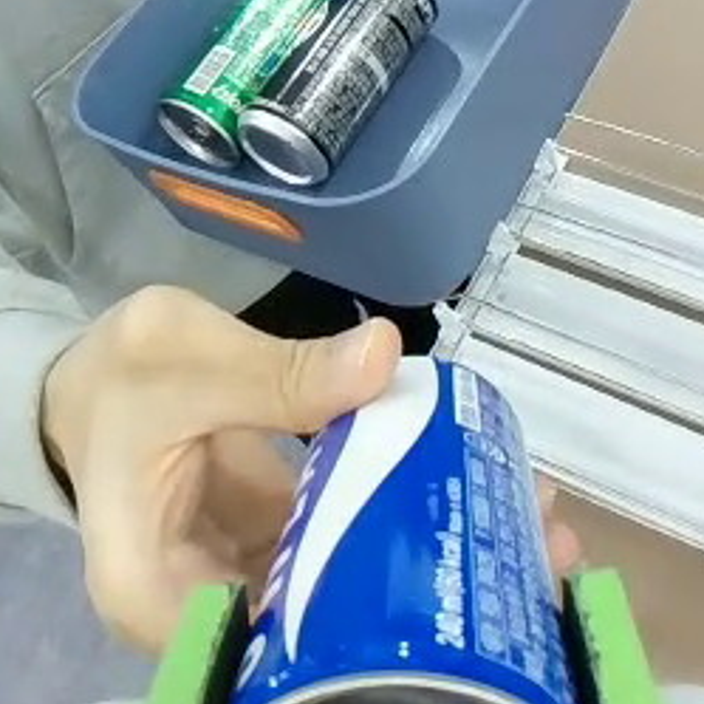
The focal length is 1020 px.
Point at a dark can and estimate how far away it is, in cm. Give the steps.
Location: (337, 74)
Edge pixels: (302, 43), (379, 100)
Apparent size = sqrt((379 - 302)^2 + (100 - 43)^2) = 96 px
Actual size ≈ 4.8 cm
Distance = focal length * actual size / apparent size = 1020 * 4.8 / 96 = 51.0 cm
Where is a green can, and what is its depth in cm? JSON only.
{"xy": [199, 117], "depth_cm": 47.9}
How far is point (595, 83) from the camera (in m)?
0.773
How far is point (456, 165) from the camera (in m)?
0.416
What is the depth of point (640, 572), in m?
0.606
